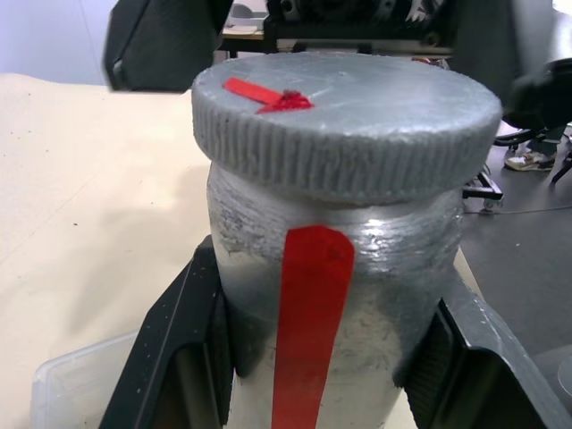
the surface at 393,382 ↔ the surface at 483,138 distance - 5 cm.
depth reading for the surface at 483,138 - 5 cm.
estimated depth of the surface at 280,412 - 7 cm.
